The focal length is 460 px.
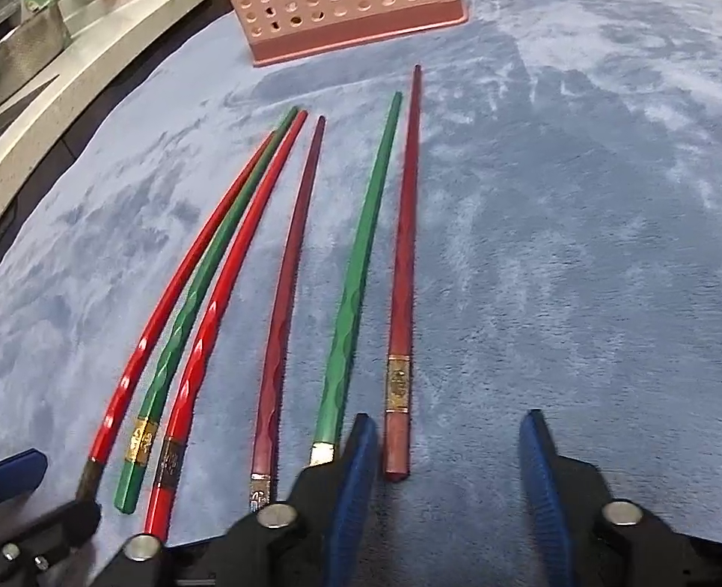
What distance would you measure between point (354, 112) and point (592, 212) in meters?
0.150

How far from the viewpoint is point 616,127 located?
18.8 centimetres

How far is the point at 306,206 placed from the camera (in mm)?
214

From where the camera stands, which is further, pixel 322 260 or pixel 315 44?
pixel 315 44

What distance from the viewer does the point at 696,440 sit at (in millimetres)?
104

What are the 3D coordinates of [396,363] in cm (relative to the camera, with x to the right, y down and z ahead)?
(1.2, 2.3, 15.0)

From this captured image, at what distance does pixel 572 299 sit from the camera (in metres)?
0.146

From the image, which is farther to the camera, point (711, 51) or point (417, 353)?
point (711, 51)

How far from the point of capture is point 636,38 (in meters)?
0.234

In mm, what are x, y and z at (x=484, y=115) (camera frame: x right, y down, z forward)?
(60, -92, 219)

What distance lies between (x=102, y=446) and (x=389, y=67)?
272 mm

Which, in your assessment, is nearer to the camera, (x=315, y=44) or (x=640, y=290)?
(x=640, y=290)

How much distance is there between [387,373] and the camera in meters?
0.149

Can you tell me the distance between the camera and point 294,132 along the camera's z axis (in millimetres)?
256

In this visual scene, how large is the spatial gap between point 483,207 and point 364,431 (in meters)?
0.108

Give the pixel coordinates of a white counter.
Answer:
(36, 108)

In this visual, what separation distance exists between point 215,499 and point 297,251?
106 mm

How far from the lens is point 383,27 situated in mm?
319

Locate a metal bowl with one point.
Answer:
[18,57]
